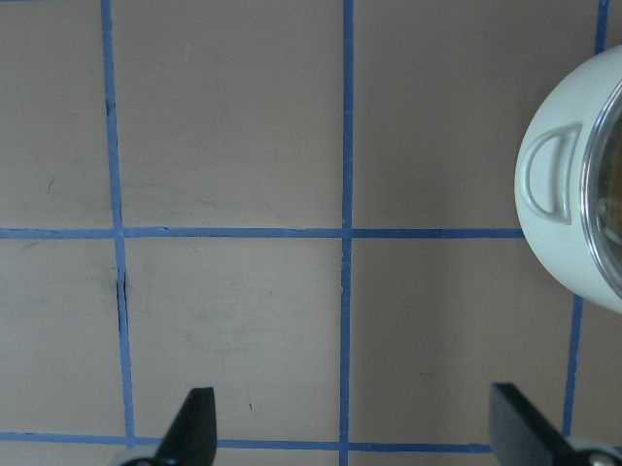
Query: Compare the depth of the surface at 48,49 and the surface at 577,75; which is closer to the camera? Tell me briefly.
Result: It's the surface at 577,75.
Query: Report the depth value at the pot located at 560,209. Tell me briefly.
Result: Approximately 13.2 in.
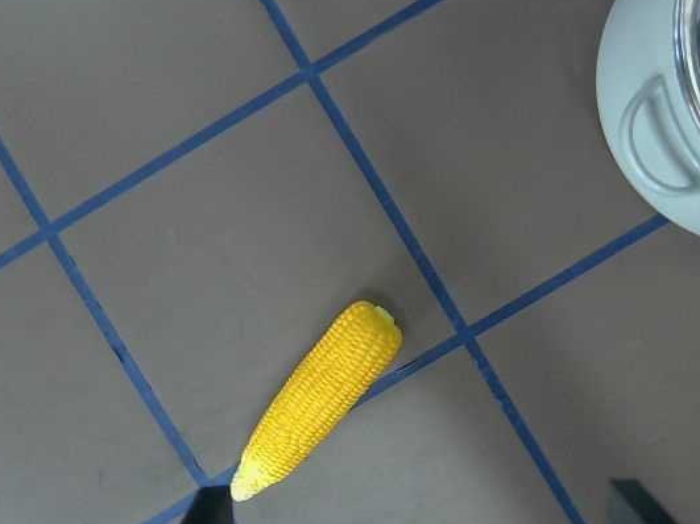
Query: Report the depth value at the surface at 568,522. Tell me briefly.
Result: Approximately 18.7 in.
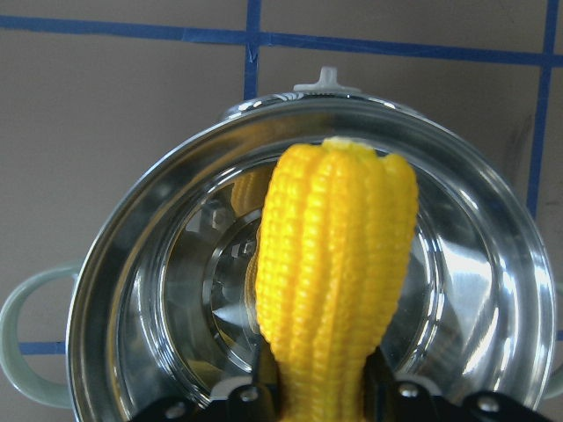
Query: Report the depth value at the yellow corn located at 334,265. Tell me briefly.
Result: Approximately 4.9 in.
